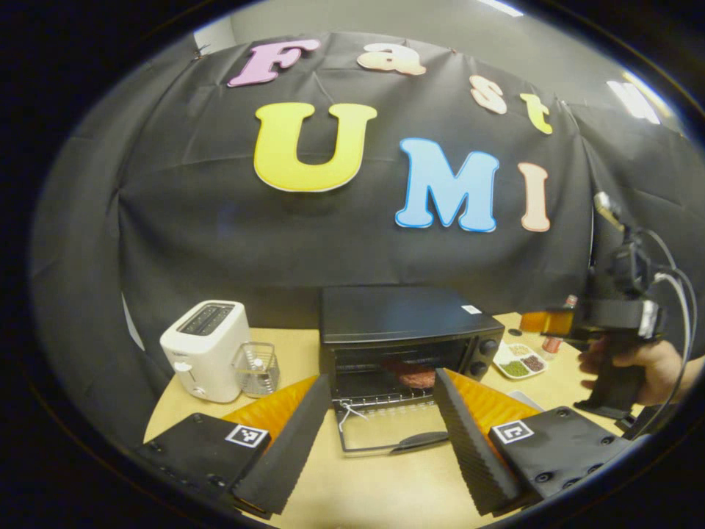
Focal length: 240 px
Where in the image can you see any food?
(x=416, y=378)
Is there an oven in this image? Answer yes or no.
yes
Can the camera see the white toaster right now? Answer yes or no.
yes
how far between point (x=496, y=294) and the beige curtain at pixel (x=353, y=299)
I can't spot any beige curtain.
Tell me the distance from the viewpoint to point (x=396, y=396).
I'd estimate 0.389 m.
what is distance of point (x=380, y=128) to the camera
Around 0.584 m.
